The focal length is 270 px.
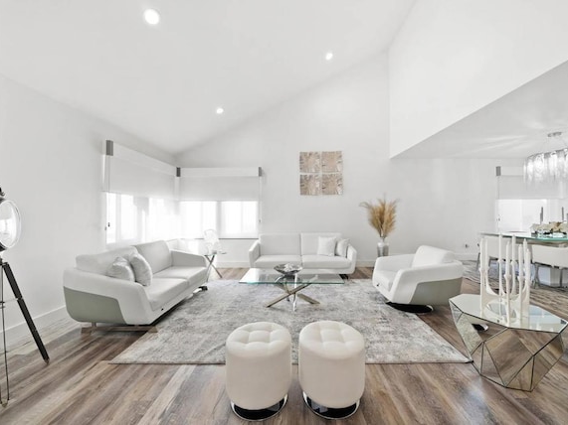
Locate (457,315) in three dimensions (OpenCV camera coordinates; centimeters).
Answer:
(138, 82, 211)

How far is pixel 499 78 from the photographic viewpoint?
2692mm

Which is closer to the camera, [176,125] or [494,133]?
[494,133]

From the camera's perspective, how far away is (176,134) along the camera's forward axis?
5.14 metres

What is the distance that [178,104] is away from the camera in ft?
13.8

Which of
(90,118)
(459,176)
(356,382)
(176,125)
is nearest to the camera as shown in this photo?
(356,382)

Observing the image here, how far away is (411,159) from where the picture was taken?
5.94 metres

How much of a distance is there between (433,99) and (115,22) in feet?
13.3

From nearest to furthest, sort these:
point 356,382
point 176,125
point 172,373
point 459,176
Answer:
point 356,382 < point 172,373 < point 176,125 < point 459,176

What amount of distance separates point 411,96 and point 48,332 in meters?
6.00

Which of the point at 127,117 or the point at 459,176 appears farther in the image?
the point at 459,176

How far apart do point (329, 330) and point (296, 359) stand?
1.83 ft

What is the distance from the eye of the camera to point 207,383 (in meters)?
1.96

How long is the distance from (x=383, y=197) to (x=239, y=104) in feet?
11.7

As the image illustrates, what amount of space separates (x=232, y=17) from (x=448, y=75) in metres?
2.89

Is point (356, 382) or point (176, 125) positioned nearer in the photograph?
point (356, 382)

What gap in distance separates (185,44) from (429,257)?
12.6 feet

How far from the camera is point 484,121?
3450 mm

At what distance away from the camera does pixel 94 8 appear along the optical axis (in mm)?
2255

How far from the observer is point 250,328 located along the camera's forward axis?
6.38 ft

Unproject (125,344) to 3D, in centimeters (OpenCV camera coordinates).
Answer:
(-144, 120, 257)

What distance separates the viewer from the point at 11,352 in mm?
2466

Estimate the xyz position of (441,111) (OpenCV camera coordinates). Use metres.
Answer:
(2.26, -1.44, 3.81)
